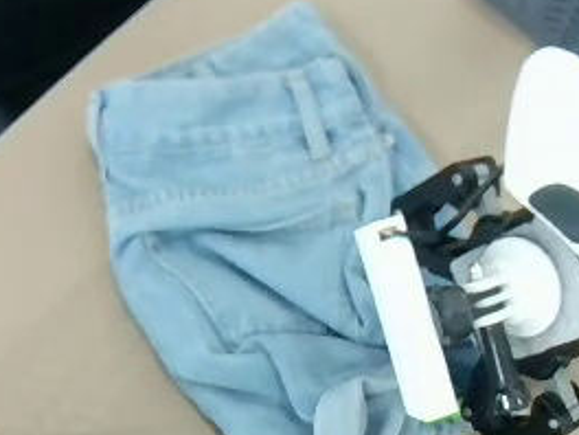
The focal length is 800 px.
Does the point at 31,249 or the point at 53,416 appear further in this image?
the point at 31,249

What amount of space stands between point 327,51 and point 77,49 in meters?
0.259

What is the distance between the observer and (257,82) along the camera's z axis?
488 mm

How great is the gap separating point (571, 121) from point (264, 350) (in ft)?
0.742

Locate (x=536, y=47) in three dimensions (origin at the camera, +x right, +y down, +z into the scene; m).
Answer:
(0.180, -0.125, 0.552)

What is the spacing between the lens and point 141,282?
458 millimetres

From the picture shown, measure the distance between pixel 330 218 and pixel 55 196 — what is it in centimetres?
18.1

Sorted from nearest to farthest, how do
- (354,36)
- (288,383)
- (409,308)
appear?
(409,308)
(288,383)
(354,36)

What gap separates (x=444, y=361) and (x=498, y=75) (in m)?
0.310

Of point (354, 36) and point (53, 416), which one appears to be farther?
point (354, 36)

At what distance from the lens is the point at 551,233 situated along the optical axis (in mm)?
302

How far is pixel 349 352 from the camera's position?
429 millimetres

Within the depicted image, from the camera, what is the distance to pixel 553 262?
30.0 centimetres

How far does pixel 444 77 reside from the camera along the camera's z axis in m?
0.539

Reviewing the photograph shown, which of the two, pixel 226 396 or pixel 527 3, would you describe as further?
pixel 527 3

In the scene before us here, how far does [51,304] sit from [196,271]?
0.338 feet

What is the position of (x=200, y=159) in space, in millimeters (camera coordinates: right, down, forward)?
(-52, -35, 473)

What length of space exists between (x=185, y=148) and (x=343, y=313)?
13.5 cm

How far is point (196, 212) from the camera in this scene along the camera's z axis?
0.456 m

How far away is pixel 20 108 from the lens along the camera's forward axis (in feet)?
2.291

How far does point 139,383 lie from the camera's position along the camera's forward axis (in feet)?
1.531

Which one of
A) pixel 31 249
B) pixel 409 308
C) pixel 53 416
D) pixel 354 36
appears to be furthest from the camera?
pixel 354 36

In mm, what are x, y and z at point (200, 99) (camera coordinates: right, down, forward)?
(-52, -71, 474)
